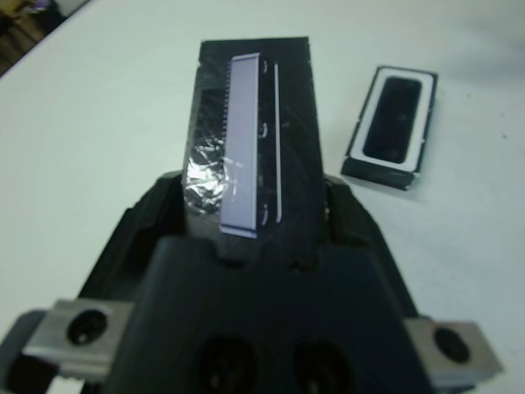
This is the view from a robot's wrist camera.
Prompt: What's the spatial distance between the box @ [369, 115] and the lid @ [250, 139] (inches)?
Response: around 5.7 inches

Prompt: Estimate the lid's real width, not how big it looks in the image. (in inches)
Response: around 2.1 inches

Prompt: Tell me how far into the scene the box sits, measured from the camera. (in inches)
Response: around 7.7 inches

